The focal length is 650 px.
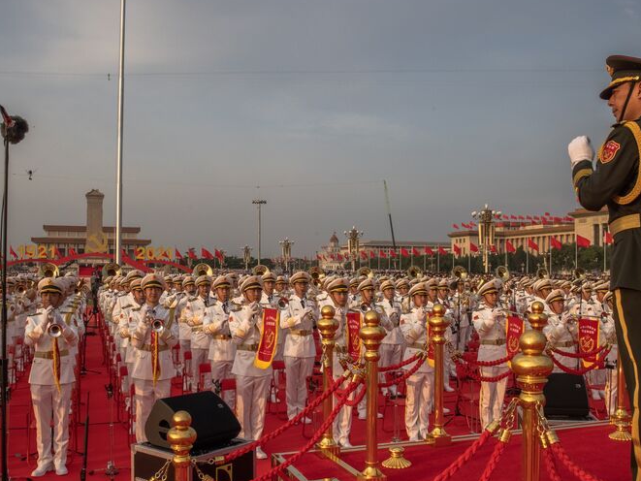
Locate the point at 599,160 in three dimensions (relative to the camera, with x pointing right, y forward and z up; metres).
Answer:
(1.67, 3.87, 0.48)

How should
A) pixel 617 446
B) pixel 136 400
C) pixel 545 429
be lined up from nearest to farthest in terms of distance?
pixel 545 429
pixel 617 446
pixel 136 400

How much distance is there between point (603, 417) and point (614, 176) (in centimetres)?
843

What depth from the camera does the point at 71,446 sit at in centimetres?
913

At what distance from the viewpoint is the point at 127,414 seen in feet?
36.7

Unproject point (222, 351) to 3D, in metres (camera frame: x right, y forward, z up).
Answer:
(-1.62, 10.83, -1.85)

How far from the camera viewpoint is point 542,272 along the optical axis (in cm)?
2077

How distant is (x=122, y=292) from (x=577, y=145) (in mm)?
13367

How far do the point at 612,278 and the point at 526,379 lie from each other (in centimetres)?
140

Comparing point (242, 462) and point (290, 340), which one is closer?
point (242, 462)

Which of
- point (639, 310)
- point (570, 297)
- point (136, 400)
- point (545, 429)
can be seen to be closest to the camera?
point (545, 429)

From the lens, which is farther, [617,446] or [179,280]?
[179,280]

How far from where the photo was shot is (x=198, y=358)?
13376 mm

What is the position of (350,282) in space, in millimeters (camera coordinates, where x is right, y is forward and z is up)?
(747, 16080, -1048)

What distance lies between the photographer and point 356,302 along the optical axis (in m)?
12.7

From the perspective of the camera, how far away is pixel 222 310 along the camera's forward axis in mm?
10347

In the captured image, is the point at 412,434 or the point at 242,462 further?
the point at 412,434

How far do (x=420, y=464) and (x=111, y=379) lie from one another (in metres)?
8.77

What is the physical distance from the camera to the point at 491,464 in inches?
118

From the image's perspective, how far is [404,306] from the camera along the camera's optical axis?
13.3 metres

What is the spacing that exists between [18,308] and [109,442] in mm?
7105

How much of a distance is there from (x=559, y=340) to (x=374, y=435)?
265 inches

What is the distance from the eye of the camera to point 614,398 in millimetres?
10084
